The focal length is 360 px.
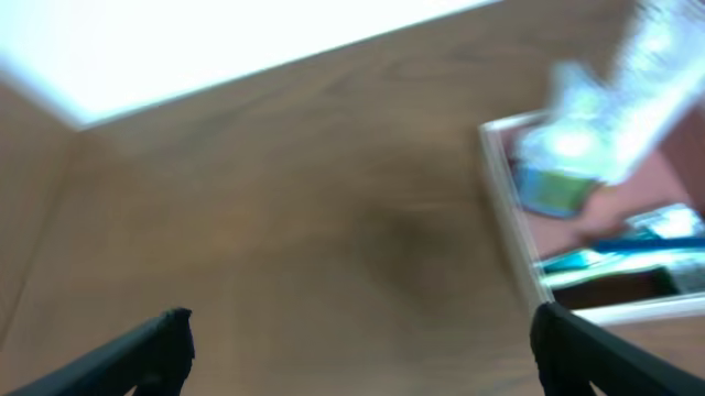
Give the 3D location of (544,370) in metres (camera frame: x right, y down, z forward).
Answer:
(0.045, 0.041, 0.084)

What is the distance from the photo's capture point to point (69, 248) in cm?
55.0

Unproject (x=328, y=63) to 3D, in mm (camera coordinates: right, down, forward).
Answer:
(-44, -228, 599)

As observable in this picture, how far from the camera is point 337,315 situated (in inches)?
15.66

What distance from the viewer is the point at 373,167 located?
47.8cm

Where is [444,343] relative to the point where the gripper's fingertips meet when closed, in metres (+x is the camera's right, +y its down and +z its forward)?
(0.091, 0.112, 0.262)

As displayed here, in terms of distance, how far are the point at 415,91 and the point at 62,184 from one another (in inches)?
24.85

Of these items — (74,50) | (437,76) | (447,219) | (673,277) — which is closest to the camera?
(673,277)

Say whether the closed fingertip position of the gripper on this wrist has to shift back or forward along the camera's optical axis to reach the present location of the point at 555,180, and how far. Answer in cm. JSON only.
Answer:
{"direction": "forward", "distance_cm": 22.5}

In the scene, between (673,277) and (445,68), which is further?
(445,68)

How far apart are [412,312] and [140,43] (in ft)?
1.938

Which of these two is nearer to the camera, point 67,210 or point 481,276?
point 481,276

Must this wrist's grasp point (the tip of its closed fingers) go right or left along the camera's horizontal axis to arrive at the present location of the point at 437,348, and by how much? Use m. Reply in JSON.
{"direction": "right", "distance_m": 0.084}

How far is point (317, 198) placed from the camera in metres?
0.478

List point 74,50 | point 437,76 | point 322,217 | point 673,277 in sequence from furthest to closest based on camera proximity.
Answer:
point 74,50, point 437,76, point 322,217, point 673,277

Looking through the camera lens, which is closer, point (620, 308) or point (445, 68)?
point (620, 308)

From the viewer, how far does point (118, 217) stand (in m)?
0.555

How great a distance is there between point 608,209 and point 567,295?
107 mm

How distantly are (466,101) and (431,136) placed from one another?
0.073 m

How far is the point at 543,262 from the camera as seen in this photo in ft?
1.207

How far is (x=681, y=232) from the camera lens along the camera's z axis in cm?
32.4

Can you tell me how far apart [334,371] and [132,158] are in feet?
1.641

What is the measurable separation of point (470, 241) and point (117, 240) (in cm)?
50.5

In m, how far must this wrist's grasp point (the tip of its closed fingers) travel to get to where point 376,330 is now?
0.305

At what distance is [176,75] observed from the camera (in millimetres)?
634

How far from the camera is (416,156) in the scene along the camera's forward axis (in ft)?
1.537

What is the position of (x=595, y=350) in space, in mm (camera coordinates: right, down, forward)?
(47, 30, 70)
